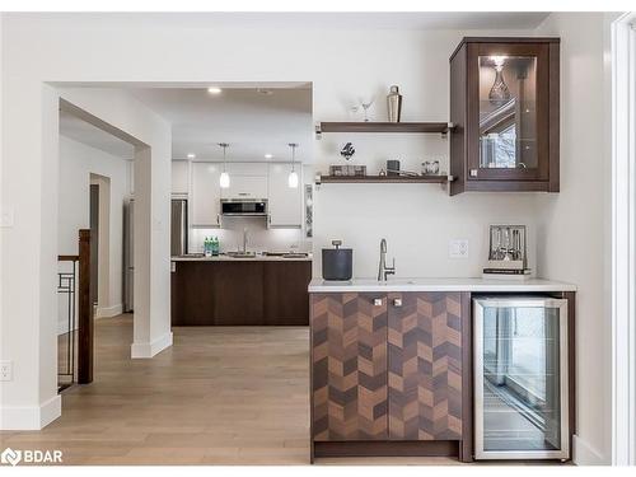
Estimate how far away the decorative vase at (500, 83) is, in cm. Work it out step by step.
Endpoints: (499, 63), (499, 104)
True span ≈ 23.5 cm
Apparent span = 104 − 63 = 41 px
Focal length ≈ 550 px
Distance from the camera = focal length × true span ÷ apparent span = 550 × 23.5 ÷ 41 = 315.2 cm
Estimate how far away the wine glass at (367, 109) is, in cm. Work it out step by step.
Endpoints: (366, 99), (366, 121)
True span ≈ 14.0 cm
Apparent span = 121 − 99 = 22 px
Distance from the camera = focal length × true span ÷ apparent span = 550 × 14.0 ÷ 22 = 350.0 cm
